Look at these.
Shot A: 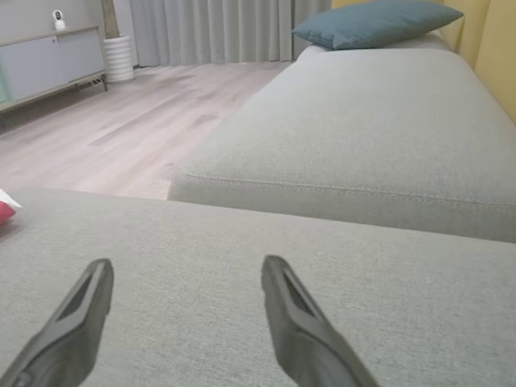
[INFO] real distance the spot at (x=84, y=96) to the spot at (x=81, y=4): 0.86 m
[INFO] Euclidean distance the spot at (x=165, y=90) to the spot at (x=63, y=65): 0.77 m
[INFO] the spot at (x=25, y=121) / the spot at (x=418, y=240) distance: 2.72 m
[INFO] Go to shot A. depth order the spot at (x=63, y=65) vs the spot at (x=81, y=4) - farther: the spot at (x=81, y=4)
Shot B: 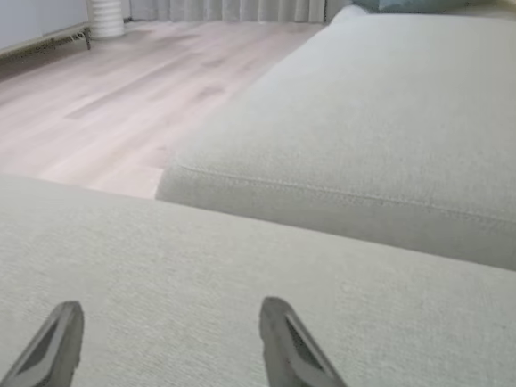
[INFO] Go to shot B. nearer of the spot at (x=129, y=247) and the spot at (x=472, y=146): the spot at (x=129, y=247)
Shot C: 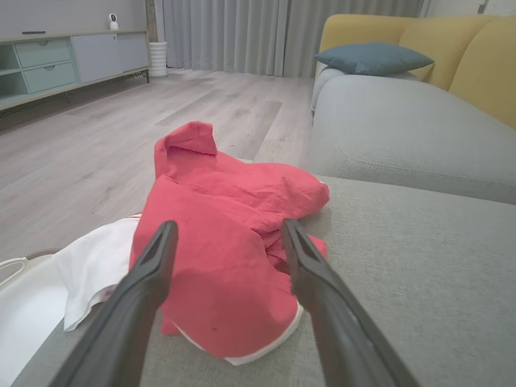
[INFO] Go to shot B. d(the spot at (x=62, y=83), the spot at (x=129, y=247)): 2.26 m
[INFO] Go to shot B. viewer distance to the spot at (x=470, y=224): 0.50 m
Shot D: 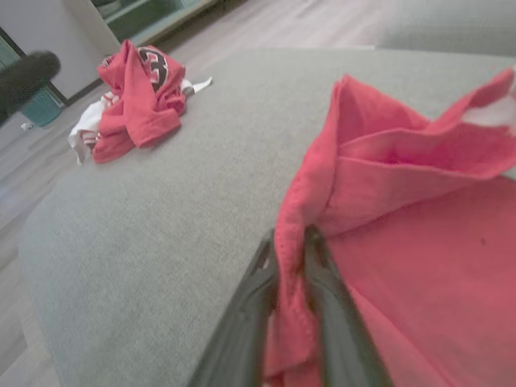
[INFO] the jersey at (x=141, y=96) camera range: 0.35 m
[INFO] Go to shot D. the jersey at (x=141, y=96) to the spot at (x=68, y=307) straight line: 0.25 m
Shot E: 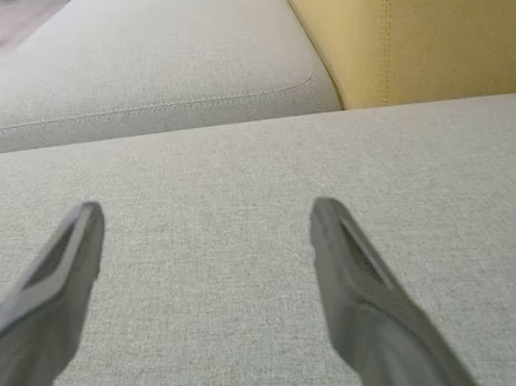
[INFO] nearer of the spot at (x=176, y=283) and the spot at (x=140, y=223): the spot at (x=176, y=283)
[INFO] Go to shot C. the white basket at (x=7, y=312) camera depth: 0.44 m
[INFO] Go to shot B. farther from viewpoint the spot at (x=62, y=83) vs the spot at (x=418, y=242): the spot at (x=62, y=83)
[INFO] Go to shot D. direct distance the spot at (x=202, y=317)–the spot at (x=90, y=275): 0.14 m
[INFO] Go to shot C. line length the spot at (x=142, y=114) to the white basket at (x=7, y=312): 1.65 m
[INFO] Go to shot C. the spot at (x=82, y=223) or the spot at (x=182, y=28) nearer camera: the spot at (x=82, y=223)
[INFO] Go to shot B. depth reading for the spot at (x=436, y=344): 0.26 m
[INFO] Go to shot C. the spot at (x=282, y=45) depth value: 3.39 m
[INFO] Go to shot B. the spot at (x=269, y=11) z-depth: 3.74 m
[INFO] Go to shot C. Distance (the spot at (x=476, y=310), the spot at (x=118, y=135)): 1.68 m
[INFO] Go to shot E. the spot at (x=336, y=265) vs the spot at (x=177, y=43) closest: the spot at (x=336, y=265)
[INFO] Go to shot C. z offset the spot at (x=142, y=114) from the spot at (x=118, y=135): 0.34 m
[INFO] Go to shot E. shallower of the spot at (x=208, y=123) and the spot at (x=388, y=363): the spot at (x=388, y=363)
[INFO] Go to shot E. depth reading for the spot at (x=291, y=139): 0.43 m
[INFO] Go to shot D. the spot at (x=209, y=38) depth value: 1.95 m
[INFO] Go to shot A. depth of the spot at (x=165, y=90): 2.90 m
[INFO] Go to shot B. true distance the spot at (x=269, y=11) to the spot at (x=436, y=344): 3.77 m
